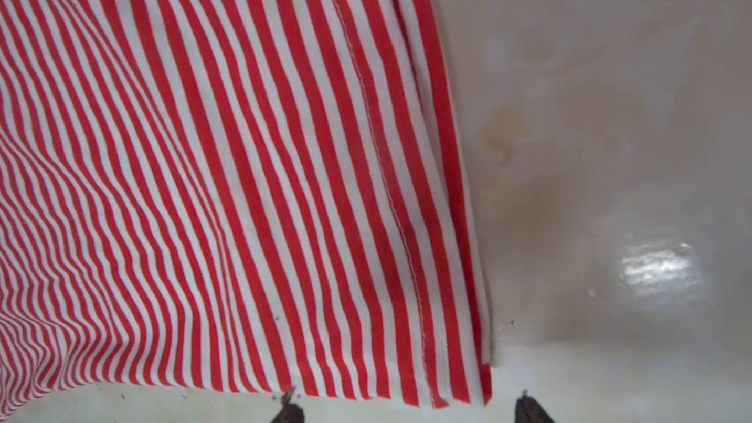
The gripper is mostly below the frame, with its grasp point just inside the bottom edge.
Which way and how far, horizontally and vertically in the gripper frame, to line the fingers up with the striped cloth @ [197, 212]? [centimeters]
Left by 8.5 cm, then up by 2.5 cm.
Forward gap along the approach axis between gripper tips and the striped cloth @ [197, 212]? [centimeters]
Roughly 6.9 cm.
